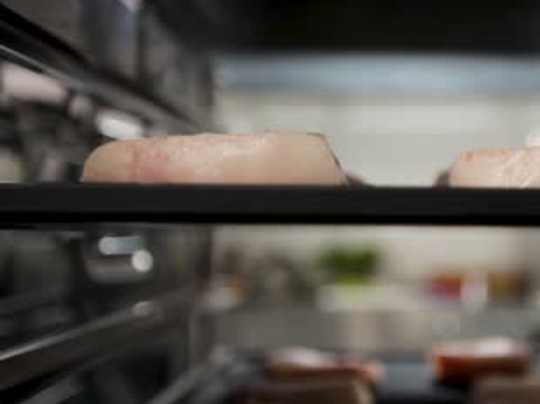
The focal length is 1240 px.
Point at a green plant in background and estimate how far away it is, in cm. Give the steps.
Location: (349, 263)
Edge pixels: (319, 263), (378, 262)
Apparent span = sqrt((378 - 319)**2 + (263 - 262)**2) = 59 px
True span ~ 22.0 cm
Depth = focal length * true span / apparent span = 1240 * 22.0 / 59 = 462.4 cm
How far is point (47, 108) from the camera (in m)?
2.496
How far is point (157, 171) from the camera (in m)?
2.148
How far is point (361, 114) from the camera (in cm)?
463.7
